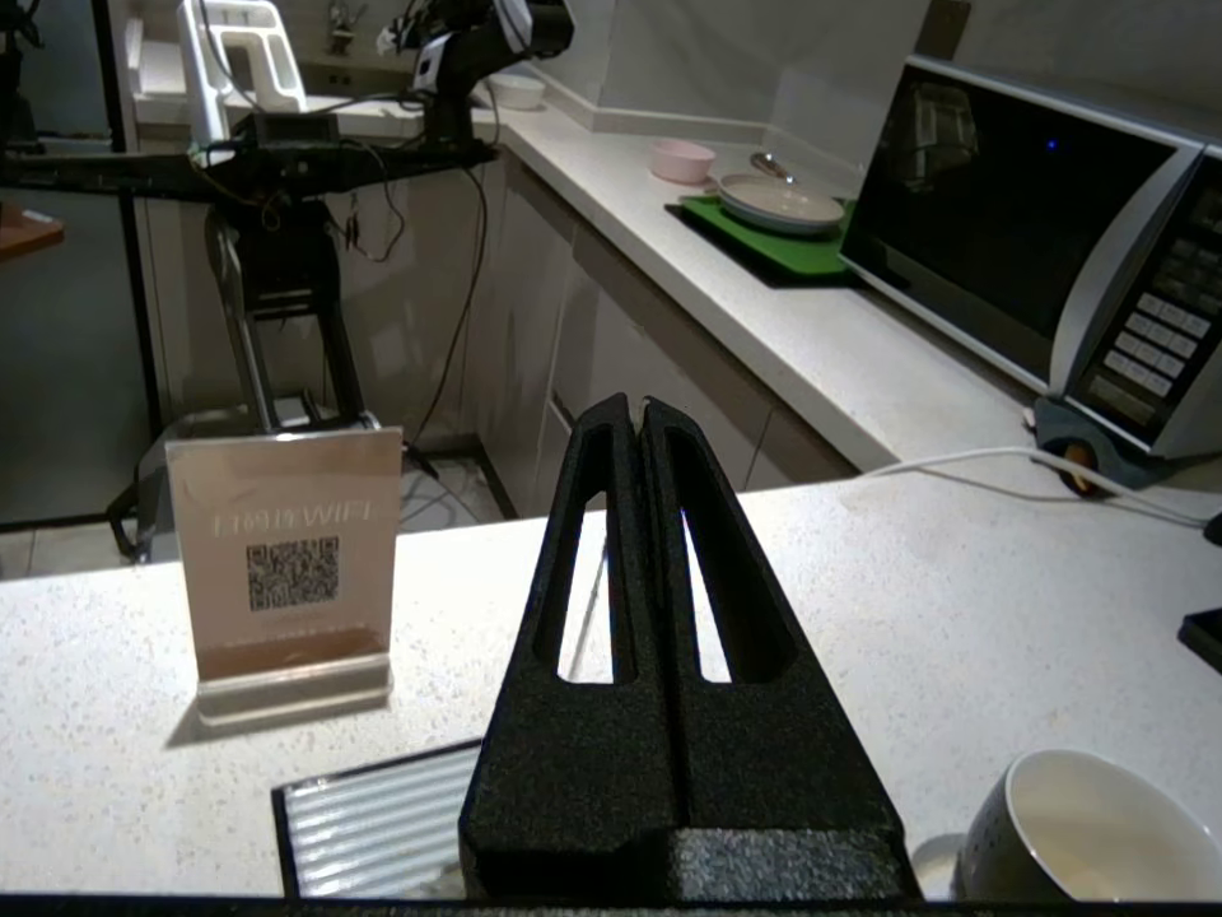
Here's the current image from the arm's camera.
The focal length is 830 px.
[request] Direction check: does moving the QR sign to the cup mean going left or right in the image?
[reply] right
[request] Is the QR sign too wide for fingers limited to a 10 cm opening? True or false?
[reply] false
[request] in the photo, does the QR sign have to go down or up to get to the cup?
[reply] down
